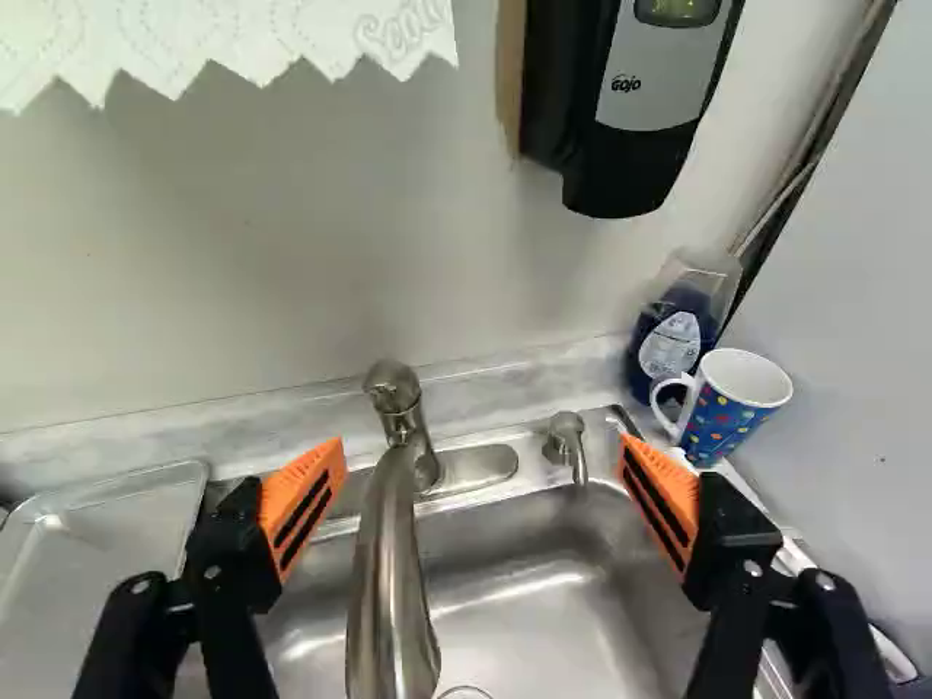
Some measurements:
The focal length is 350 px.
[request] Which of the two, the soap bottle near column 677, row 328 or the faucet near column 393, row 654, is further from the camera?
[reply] soap bottle
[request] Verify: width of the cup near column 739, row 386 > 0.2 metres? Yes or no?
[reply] no
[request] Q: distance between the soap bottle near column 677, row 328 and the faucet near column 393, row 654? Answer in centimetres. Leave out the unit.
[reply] 40.3
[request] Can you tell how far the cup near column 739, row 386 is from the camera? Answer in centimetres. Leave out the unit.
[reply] 37.1
